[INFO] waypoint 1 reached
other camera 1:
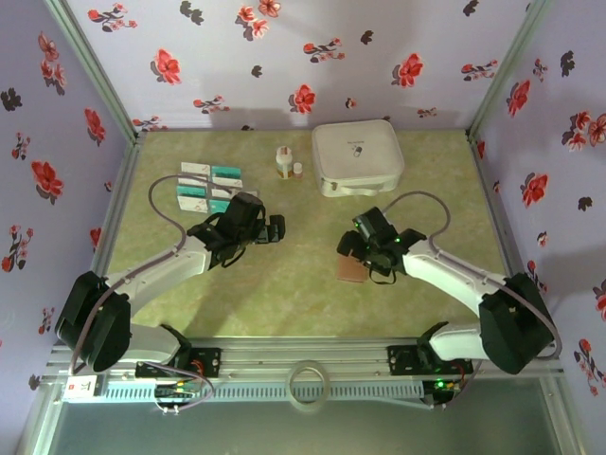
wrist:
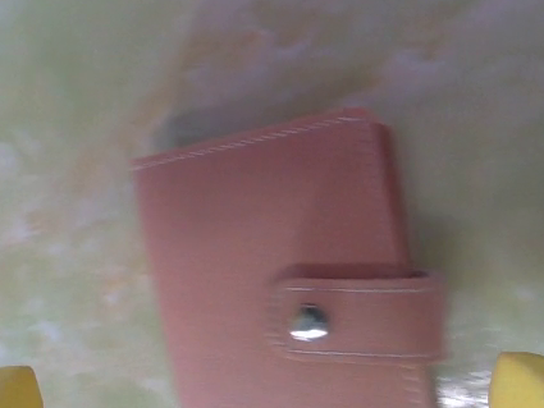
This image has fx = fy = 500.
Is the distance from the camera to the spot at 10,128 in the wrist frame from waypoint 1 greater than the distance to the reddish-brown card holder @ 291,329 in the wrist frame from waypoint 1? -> yep
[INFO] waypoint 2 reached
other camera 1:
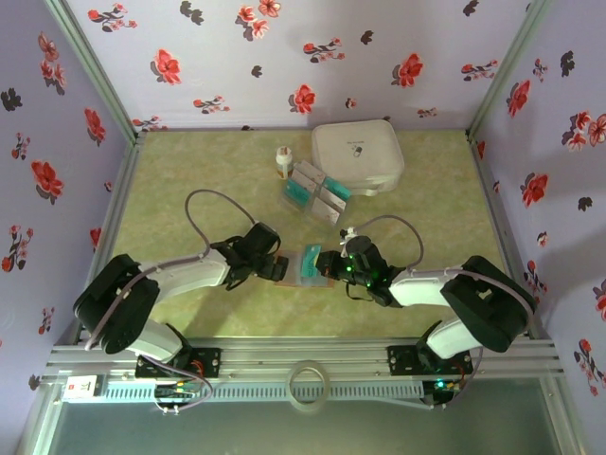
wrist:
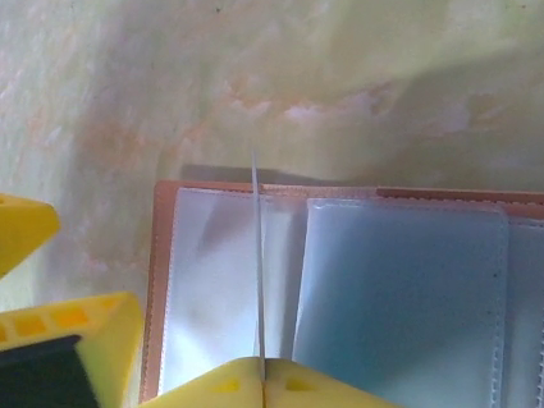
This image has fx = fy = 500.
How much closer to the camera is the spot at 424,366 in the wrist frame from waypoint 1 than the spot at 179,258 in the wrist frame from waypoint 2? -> 6.3 centimeters
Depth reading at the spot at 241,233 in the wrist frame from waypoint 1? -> 13.7 centimeters
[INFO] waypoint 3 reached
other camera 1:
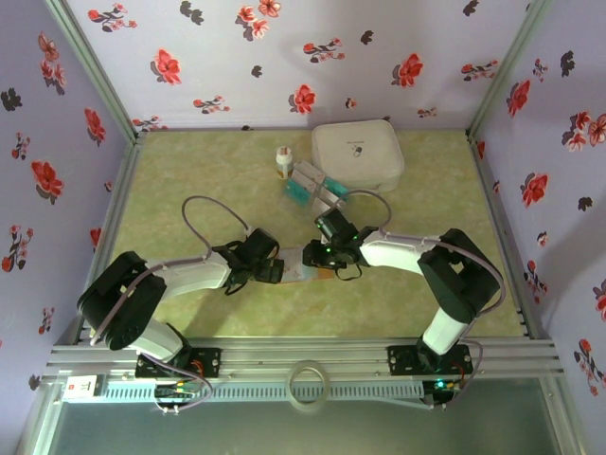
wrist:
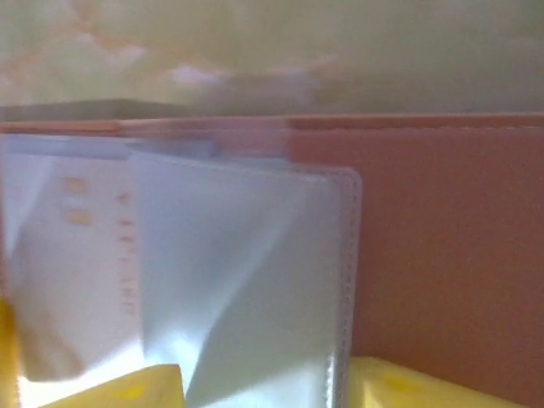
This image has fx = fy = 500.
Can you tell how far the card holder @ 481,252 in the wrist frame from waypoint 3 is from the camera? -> 8.8 centimeters
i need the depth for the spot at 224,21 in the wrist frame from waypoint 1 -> 14.8 centimeters
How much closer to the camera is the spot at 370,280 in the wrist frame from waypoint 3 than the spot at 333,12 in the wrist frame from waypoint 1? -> 4.2 centimeters
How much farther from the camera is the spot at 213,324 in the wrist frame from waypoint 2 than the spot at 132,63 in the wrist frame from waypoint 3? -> 5.5 centimeters
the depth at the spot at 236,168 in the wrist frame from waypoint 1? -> 13.5 centimeters
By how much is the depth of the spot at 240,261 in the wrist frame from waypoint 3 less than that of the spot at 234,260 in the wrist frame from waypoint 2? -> 6.3 centimeters
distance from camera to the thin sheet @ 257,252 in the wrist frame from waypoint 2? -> 15.6 centimeters
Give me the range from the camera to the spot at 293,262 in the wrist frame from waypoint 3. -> 9.9 centimeters
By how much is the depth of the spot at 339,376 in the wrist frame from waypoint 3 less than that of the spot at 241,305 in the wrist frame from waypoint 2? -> 6.3 centimeters
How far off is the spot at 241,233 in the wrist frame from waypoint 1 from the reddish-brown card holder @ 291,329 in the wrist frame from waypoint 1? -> 2.9 centimeters
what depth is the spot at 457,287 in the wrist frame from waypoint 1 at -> 14.0 centimeters
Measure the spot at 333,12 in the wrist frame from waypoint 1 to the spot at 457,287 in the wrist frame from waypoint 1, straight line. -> 8.4 centimeters
